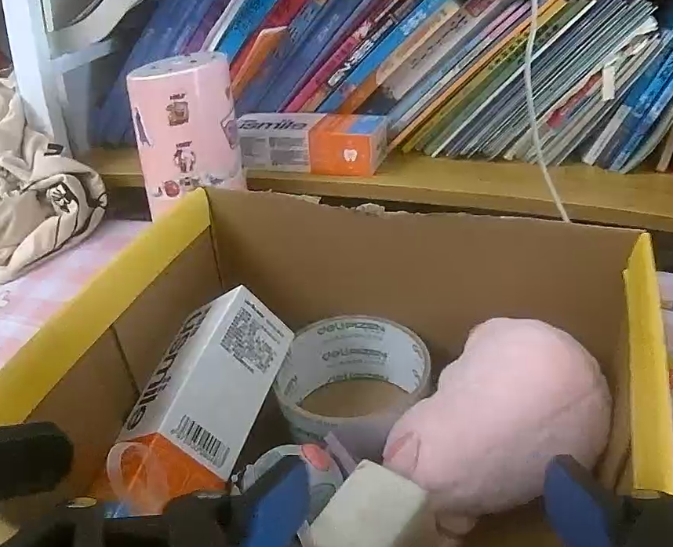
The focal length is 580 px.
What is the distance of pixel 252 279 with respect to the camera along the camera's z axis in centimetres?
34.1

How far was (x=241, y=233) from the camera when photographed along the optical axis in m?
0.328

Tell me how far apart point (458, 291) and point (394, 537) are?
0.145m

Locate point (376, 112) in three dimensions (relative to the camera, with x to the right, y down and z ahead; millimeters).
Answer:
(35, -152, 540)

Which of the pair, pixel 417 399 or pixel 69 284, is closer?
pixel 417 399

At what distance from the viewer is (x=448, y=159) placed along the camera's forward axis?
1.731ft

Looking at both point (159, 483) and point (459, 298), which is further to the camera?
point (459, 298)

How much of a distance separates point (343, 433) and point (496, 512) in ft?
0.263

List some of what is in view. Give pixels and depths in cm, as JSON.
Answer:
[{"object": "pink cylindrical canister", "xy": [185, 135], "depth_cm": 42.6}, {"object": "tape roll", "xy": [358, 370], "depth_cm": 34.2}, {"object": "small white block", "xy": [373, 523], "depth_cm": 18.9}, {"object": "pink plush toy", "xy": [522, 402], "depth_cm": 22.4}]

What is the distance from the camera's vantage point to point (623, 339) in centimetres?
23.7

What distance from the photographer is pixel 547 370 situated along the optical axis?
0.228 metres

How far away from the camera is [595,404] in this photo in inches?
8.83

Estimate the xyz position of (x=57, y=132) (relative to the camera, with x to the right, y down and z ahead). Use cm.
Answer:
(-29.9, -15.3, 56.3)

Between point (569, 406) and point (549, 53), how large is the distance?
0.348m

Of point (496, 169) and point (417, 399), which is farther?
point (496, 169)

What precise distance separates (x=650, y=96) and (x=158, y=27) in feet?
1.591

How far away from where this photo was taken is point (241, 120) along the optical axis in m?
0.557

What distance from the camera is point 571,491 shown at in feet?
0.330
